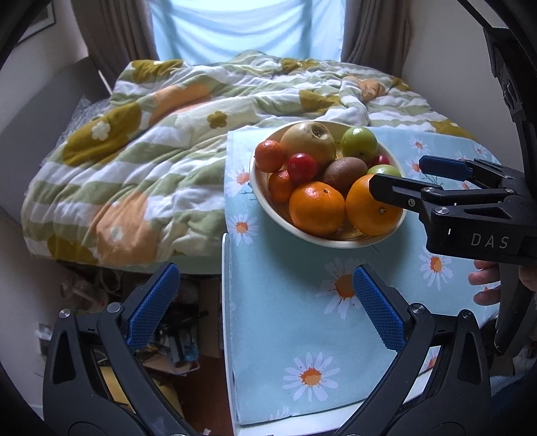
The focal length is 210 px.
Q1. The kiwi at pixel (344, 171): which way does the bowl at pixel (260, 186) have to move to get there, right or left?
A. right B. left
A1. A

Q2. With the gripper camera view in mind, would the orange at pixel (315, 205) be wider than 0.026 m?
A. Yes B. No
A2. A

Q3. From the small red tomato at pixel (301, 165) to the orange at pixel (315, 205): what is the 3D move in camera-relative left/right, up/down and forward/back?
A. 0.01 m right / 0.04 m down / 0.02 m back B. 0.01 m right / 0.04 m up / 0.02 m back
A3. A

